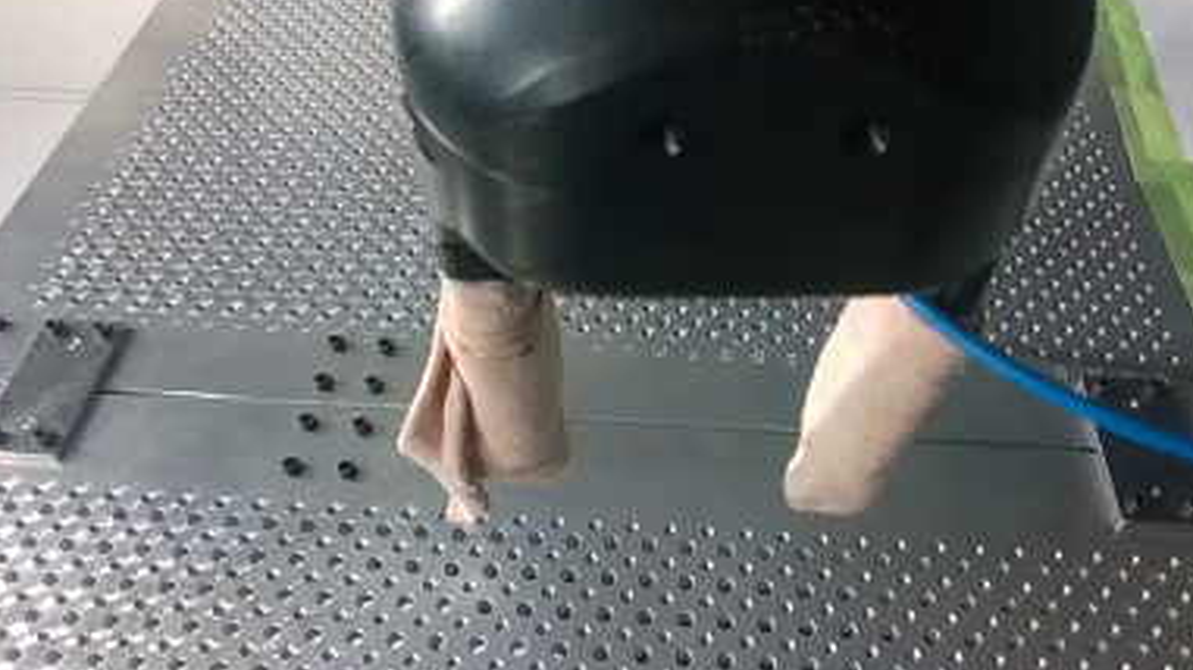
At what distance from the camera does the small bolted plate located at (29,427) appear? I need it in centimeters.
Answer:
About 53.3 centimeters
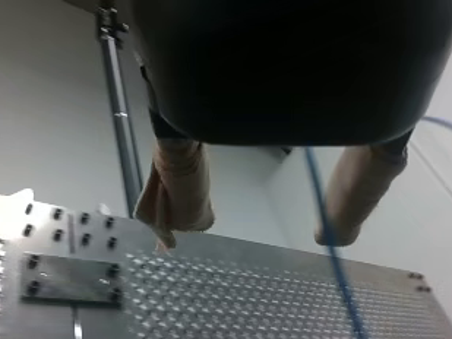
At what distance from the camera does the metal post appear? I need it in centimeters.
Answer:
About 91.0 centimeters
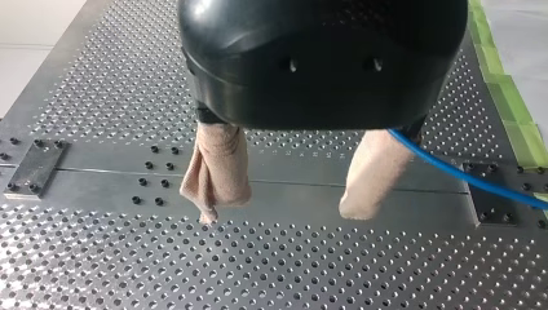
At what distance from the camera does the small bolted plate located at (27,184) appear? I need it in centimeters.
Answer:
About 53.4 centimeters
